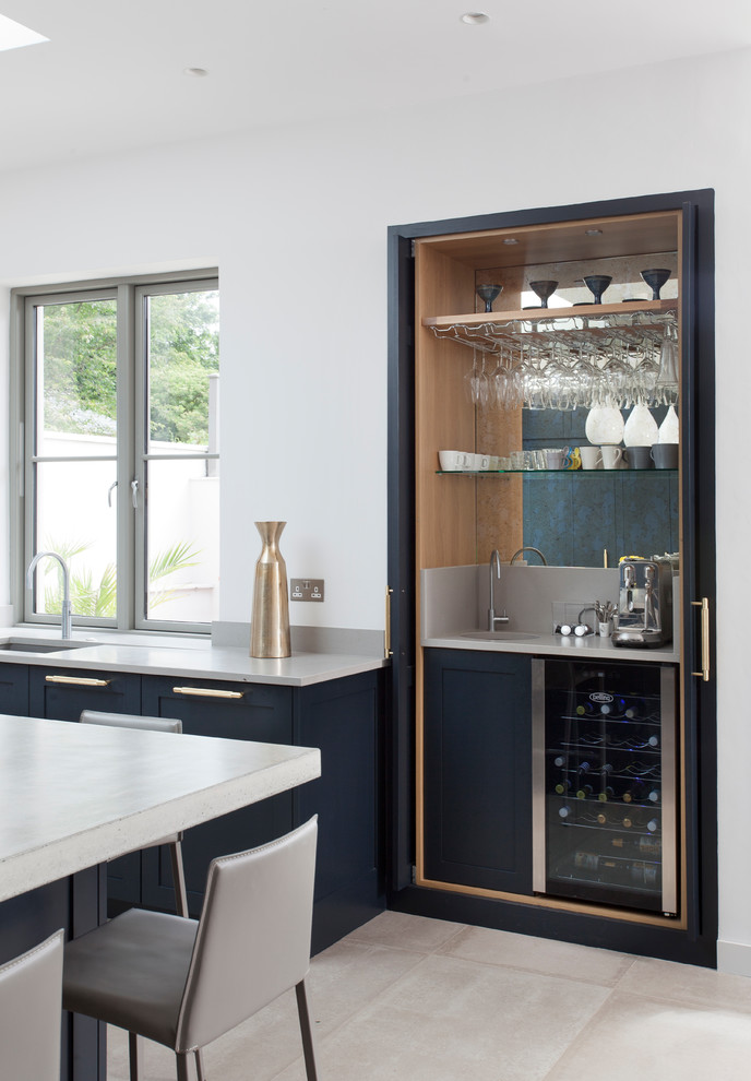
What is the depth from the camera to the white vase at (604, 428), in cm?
382.6
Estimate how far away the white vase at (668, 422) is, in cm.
370.9
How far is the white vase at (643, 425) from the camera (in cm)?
373.0
